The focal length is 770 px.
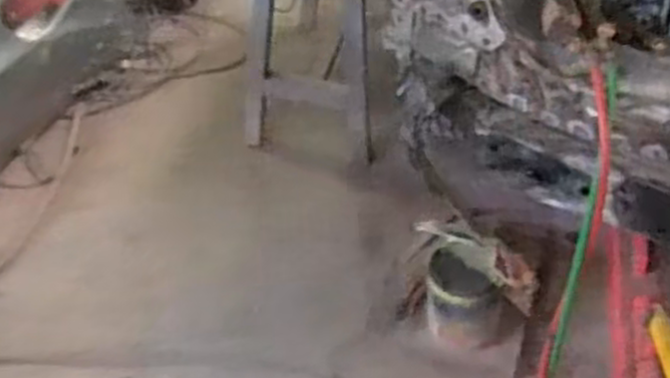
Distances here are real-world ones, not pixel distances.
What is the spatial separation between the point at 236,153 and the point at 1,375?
76.7cm

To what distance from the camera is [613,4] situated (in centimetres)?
129.1

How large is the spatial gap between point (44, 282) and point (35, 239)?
0.142m

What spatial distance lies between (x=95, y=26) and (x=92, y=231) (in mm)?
613

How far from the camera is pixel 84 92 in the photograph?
2.212 m

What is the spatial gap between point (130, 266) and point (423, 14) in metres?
1.065

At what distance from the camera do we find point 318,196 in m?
2.069

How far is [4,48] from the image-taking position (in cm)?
208.5

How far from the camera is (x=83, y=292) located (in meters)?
1.883

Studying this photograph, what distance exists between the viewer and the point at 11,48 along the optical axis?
82.58 inches

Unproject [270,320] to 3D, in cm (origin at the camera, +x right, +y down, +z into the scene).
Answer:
(-14.1, 29.1, 173.4)

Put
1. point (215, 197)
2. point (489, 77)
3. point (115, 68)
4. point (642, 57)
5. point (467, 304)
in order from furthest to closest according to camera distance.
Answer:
1. point (115, 68)
2. point (215, 197)
3. point (467, 304)
4. point (489, 77)
5. point (642, 57)

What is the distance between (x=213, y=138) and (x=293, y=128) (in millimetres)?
243

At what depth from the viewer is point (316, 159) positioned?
81.47 inches

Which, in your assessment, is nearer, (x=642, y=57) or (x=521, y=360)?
(x=642, y=57)

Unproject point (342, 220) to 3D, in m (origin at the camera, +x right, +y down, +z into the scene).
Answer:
(0.022, 0.085, 2.076)

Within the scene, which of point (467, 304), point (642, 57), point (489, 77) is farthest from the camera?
point (467, 304)

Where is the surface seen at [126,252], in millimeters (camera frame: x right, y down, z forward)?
(-516, 158, 1966)

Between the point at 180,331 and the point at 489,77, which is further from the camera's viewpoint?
the point at 180,331

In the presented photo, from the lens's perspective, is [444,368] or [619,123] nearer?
[619,123]

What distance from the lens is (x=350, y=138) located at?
2.031 m

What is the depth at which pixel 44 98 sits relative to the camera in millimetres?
2151

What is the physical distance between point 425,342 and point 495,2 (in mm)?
821
